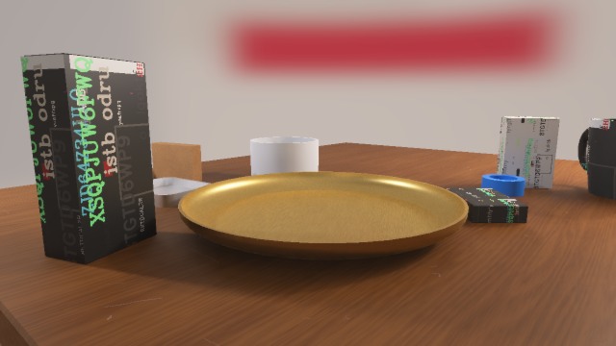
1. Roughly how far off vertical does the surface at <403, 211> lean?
~90 deg.
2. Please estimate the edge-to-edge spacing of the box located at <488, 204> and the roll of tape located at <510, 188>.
~3.8 cm.
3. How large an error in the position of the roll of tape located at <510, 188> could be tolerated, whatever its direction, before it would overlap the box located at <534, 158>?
~0.9 cm.
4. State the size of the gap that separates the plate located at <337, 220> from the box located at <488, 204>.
~1.1 cm.
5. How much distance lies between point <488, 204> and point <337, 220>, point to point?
~14.2 cm.
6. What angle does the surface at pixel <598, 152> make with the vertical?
~4 deg.
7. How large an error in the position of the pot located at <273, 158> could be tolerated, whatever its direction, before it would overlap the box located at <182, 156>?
~7.6 cm.
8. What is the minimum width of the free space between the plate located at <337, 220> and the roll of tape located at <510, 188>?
~10.2 cm.
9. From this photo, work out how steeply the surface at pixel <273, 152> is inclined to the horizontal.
~90 deg.
